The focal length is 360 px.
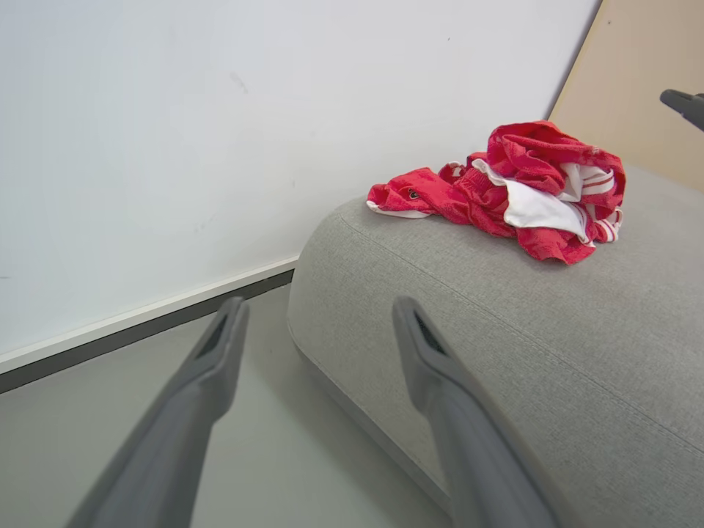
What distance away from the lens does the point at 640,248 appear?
0.48 meters

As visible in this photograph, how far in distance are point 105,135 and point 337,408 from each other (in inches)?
21.41

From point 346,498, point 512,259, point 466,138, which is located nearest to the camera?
point 512,259

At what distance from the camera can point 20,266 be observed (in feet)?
1.40

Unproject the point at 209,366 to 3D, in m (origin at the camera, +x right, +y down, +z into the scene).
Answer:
(-0.032, 0.023, 0.076)

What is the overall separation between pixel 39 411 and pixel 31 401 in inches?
0.96

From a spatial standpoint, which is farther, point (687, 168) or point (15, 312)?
point (687, 168)

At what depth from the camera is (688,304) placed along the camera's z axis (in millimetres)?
400

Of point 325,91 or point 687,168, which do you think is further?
point 687,168

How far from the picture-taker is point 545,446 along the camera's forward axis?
0.34 meters

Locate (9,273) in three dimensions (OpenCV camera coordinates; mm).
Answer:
(-458, 12, 420)

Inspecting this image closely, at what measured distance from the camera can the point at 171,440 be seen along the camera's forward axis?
0.06m

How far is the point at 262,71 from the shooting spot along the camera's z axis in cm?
55.9

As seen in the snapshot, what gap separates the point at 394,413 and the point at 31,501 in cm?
47.1

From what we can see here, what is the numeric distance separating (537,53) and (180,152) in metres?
1.21

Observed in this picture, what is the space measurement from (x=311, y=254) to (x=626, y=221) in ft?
1.48

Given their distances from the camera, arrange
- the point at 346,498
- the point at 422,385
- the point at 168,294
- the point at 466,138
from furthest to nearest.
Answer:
the point at 466,138 → the point at 168,294 → the point at 346,498 → the point at 422,385

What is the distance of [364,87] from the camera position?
0.74 metres

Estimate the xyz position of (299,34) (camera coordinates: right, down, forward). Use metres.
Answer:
(-0.084, -0.368, 0.573)

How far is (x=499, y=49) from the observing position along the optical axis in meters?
1.03

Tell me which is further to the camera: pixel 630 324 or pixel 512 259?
pixel 512 259

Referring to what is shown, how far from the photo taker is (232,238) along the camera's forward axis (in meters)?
0.68

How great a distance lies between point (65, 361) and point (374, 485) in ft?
1.75
